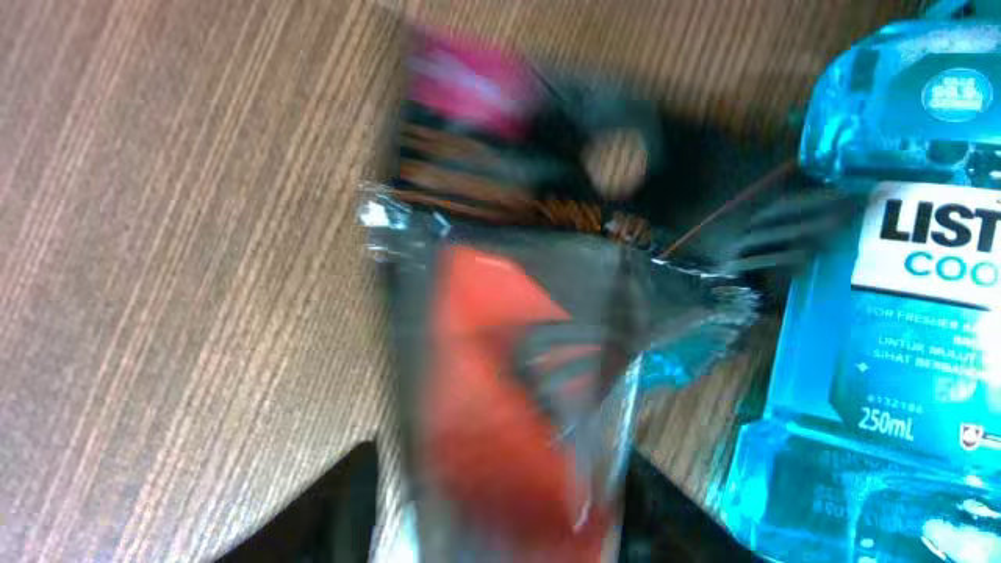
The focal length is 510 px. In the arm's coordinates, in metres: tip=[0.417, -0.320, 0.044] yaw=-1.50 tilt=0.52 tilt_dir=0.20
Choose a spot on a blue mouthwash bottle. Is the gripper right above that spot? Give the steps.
Blue mouthwash bottle: at (884, 313)
Spot straight below the gripper: (509, 416)
Error right in the image ≈ 0.082 m
Error up in the image ≈ 0.029 m
Image right, in the arm's axes = (cos(yaw), sin(yaw)) = (cos(-1.50), sin(-1.50)) = (0.071, -0.997)
Image up, in the arm's axes = (-sin(yaw), cos(yaw)) = (0.997, 0.071)
Move = error right · image right + error up · image up = 0.082 · (0.071, -0.997) + 0.029 · (0.997, 0.071) = (0.035, -0.080) m
Target = tip + move = (0.417, -0.320) + (0.035, -0.080) = (0.452, -0.400) m
Length of the move = √(0.035² + (-0.080)²) = 0.087 m
Lined up (within 0.02 m)? 0.087 ≥ 0.02, so no
